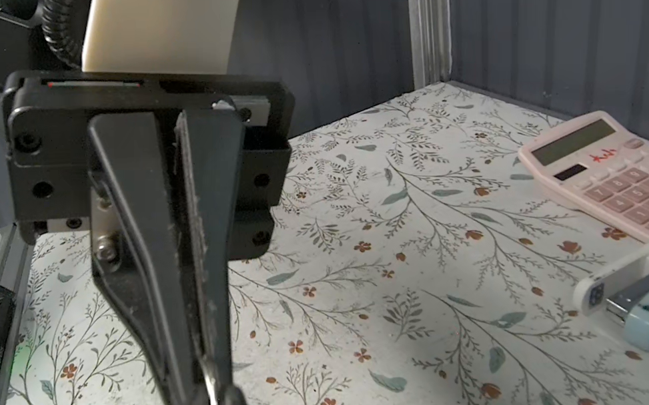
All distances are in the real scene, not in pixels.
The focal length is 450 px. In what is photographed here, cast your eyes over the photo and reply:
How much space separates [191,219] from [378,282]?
0.35m

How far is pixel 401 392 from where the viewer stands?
362mm

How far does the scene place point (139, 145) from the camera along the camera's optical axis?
0.12 metres

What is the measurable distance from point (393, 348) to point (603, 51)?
46.2 centimetres

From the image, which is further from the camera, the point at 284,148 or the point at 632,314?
the point at 632,314

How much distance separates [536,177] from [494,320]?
17.2 centimetres

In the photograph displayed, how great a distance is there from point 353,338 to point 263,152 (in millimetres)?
271

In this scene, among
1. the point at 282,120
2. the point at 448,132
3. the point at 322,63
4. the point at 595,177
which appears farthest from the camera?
the point at 322,63

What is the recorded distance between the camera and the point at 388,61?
85.0cm

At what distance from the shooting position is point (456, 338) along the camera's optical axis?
397 millimetres

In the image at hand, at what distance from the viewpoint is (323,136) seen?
72.5cm

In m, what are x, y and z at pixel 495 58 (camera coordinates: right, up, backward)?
(0.260, 0.218, -0.773)

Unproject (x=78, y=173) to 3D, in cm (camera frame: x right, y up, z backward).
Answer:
(-8.3, 0.9, -13.7)

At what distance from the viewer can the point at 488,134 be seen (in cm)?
65.3

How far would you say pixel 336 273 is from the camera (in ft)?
1.54

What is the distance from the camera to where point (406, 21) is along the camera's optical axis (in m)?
0.83

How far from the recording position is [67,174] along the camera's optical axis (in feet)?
0.45

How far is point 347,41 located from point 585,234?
467 millimetres

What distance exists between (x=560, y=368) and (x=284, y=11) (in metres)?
0.57

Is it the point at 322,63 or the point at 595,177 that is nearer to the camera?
the point at 595,177

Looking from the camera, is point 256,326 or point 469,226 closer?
point 256,326

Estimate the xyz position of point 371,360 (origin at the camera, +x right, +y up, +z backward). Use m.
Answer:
(0.032, -0.114, -0.385)

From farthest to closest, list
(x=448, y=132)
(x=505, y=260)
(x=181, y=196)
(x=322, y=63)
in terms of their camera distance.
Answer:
(x=322, y=63) > (x=448, y=132) > (x=505, y=260) > (x=181, y=196)
